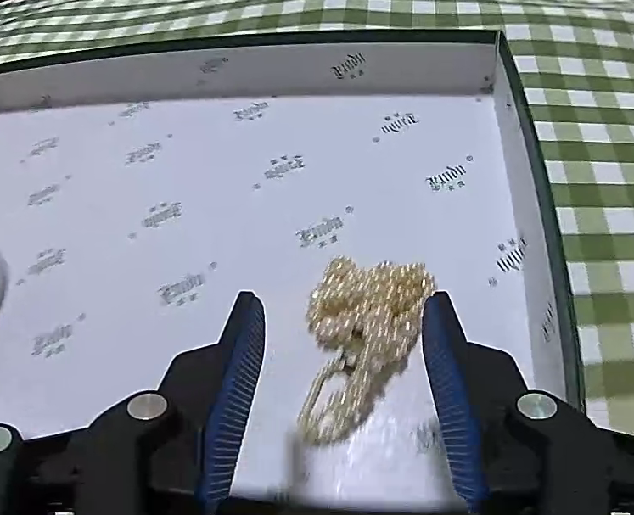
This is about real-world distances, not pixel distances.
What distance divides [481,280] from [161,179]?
152 millimetres

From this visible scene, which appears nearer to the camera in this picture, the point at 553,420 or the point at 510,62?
the point at 553,420

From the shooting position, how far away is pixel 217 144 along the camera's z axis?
9.90 inches

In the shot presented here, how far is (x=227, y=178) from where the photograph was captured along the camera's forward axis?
23.6 centimetres

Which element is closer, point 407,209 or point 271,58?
point 407,209

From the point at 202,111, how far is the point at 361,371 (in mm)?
173

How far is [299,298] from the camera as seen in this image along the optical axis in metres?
0.194

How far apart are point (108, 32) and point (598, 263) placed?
0.370m

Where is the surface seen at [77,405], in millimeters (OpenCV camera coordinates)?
(-88, 57, 175)

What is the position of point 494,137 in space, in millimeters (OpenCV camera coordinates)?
(83, -55, 231)

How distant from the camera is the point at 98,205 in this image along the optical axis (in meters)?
0.236

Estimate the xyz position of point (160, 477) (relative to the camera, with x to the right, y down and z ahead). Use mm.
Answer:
(-22, 32, 68)

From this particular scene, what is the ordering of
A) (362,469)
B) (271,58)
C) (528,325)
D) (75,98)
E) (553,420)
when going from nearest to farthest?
(553,420) < (362,469) < (528,325) < (271,58) < (75,98)

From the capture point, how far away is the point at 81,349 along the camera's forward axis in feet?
0.622

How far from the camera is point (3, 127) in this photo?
29.2 centimetres

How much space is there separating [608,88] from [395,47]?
124 millimetres

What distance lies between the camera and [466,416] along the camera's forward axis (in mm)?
82

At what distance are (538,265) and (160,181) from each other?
0.171 m

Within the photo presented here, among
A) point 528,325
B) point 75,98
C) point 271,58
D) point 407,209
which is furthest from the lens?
point 75,98

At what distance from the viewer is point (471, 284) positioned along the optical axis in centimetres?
18.6

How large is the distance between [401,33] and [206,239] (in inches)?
5.31

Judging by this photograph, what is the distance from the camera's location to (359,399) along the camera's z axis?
0.159 meters

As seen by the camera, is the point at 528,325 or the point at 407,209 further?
the point at 407,209
